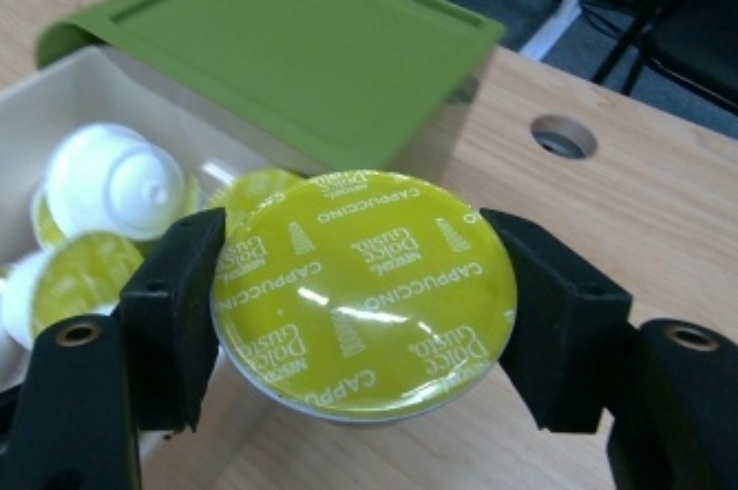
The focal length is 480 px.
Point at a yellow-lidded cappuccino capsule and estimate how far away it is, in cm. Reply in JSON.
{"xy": [365, 292], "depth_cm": 7.2}
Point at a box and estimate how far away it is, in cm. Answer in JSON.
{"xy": [339, 76], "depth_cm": 18.0}
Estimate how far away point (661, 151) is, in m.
0.35
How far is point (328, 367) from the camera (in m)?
0.07
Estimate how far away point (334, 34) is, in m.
0.20
